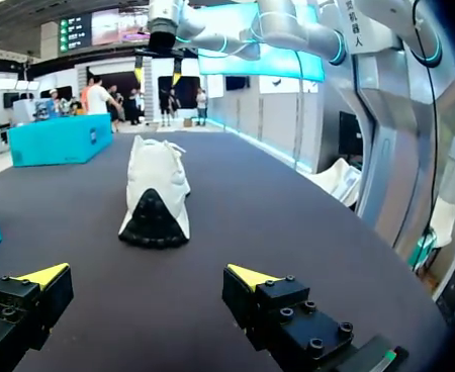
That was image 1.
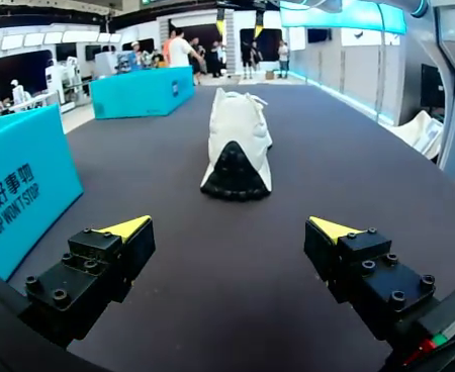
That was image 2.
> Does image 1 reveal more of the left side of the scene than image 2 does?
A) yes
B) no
B
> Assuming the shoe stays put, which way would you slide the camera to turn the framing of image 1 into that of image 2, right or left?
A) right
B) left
B
